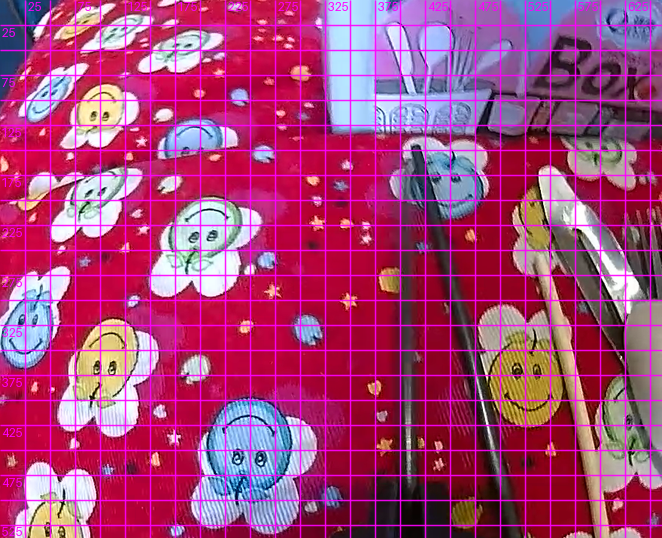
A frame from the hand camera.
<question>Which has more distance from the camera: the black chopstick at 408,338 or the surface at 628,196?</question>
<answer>surface at 628,196</answer>
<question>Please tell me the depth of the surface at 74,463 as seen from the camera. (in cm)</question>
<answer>12.3</answer>
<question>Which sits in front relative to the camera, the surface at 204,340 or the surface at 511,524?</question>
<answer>surface at 511,524</answer>
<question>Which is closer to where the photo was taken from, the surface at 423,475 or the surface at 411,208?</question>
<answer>surface at 423,475</answer>
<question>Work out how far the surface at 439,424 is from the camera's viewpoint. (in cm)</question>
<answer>12.4</answer>
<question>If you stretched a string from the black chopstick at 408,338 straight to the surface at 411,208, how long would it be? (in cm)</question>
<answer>4.8</answer>
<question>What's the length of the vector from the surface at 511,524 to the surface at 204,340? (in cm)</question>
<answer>10.6</answer>
